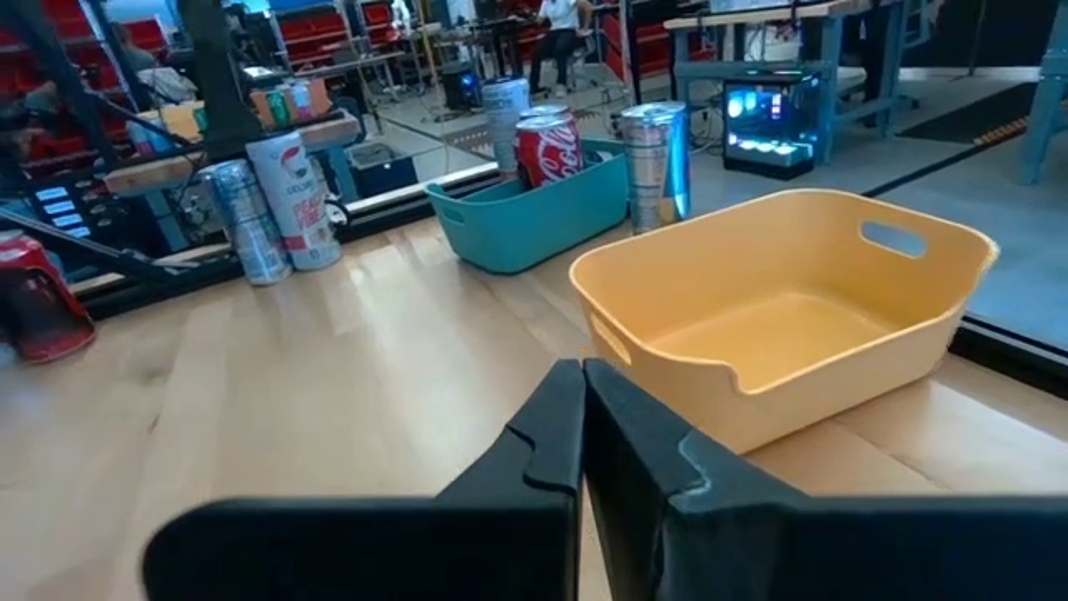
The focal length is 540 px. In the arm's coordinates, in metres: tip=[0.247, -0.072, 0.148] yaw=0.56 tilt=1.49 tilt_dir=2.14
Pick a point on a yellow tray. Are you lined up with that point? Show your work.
Yellow tray: at (801, 301)
Where the gripper would land, going straight down: below the image
Offset right in the image ~ 0.166 m
Offset up in the image ~ 0.268 m
Image right, in the arm's axes = (cos(yaw), sin(yaw)) = (cos(0.56), sin(0.56)) = (0.847, 0.531)
Image up, in the arm's axes = (-sin(yaw), cos(yaw)) = (-0.531, 0.847)
Move = offset right * image right + offset up * image up = 0.166 * (0.847, 0.531) + 0.268 * (-0.531, 0.847) = (-0.002, 0.315) m
Goal = tip + move = (0.247, -0.072) + (-0.002, 0.315) = (0.245, 0.243) m
Length of the move = sqrt((-0.002)**2 + 0.315**2) = 0.315 m
Lined up (within 0.02 m)? 0.315 >= 0.02, so no
